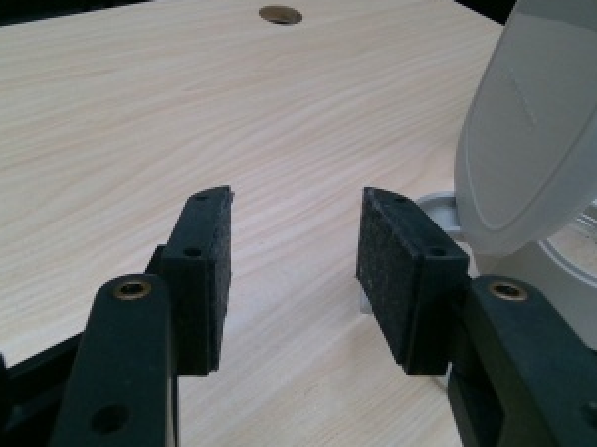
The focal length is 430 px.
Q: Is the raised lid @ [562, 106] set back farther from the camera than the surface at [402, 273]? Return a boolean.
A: true
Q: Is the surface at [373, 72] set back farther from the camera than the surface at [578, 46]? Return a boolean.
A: true
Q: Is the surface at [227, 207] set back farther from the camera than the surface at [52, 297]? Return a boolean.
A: false
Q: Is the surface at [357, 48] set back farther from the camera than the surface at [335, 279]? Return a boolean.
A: true
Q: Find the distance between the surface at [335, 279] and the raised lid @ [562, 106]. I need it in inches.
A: 6.3
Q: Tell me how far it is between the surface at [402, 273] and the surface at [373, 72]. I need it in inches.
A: 14.6
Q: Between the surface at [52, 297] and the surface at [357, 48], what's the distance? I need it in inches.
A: 14.6
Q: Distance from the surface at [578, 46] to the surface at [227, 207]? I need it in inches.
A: 3.8
